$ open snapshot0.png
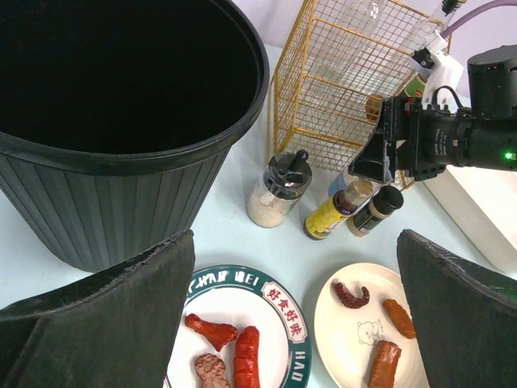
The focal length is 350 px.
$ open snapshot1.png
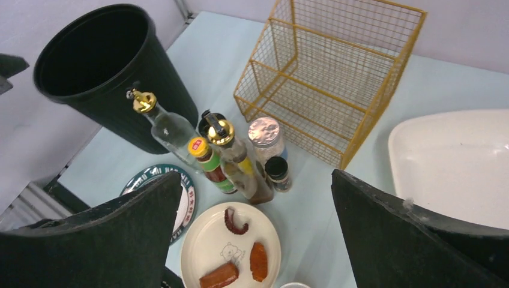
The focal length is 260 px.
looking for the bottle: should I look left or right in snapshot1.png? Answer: Left
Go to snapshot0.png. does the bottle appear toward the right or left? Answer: Right
